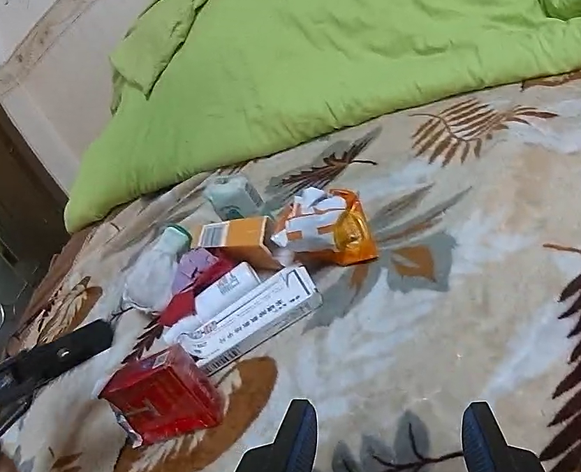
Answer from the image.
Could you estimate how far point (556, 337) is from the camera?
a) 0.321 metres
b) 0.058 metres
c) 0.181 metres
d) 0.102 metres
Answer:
c
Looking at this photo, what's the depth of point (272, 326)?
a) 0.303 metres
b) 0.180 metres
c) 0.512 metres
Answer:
a
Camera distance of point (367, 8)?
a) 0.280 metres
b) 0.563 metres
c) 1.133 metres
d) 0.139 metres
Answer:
b
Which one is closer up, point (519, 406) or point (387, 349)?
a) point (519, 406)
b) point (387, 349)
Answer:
a
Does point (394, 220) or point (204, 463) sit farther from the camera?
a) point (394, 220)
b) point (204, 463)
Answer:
a
